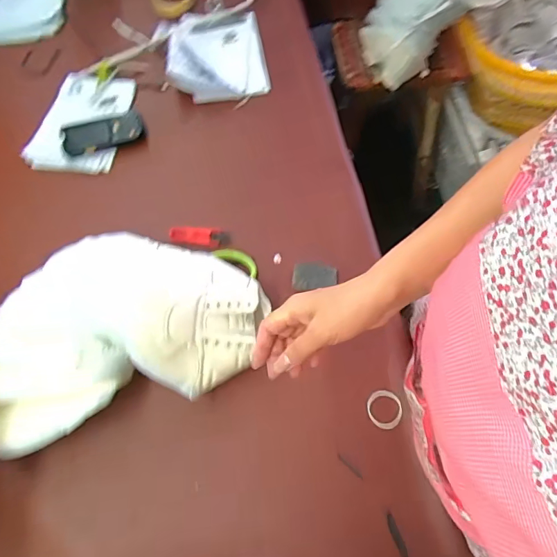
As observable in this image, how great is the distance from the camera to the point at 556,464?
0.22m

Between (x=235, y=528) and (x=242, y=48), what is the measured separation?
2.807 ft

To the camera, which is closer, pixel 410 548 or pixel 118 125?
pixel 410 548

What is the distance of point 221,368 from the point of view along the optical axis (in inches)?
22.66

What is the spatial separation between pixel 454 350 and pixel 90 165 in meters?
0.72

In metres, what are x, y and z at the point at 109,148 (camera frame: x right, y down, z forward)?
(-0.305, -0.235, 0.792)

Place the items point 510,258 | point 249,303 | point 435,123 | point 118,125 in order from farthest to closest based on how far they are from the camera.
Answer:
point 435,123 → point 118,125 → point 249,303 → point 510,258

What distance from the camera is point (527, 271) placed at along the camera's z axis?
0.23 meters

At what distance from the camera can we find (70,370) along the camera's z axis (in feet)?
1.82

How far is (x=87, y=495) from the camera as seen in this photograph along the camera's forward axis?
2.053 ft

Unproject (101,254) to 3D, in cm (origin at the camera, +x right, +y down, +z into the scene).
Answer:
(-23.7, -3.2, 58.7)

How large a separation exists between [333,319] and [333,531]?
1.208ft

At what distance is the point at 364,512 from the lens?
0.61 meters

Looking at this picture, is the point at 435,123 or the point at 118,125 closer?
the point at 118,125

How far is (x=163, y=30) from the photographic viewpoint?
895 millimetres

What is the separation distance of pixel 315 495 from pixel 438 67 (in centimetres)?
99.1

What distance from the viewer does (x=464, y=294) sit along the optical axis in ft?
1.09

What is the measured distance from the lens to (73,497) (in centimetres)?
62.2

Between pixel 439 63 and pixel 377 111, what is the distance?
295 mm

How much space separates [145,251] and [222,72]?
44.1cm

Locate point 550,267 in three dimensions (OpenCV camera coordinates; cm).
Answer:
(13.0, -0.5, 20.9)

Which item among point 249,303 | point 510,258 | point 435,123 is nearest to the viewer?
point 510,258
